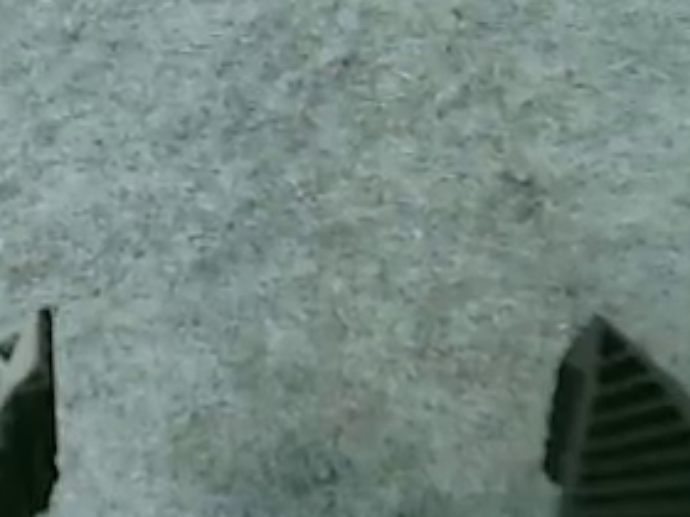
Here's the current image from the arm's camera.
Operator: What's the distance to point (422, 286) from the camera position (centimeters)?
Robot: Approx. 22.6 centimetres.
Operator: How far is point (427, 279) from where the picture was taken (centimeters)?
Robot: Approx. 22.7 centimetres.
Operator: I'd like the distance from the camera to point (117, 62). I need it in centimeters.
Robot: Approx. 26.2 centimetres.
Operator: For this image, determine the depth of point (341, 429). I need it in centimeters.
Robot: Approx. 20.9 centimetres.
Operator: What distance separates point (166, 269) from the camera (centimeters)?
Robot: Approx. 22.9 centimetres.
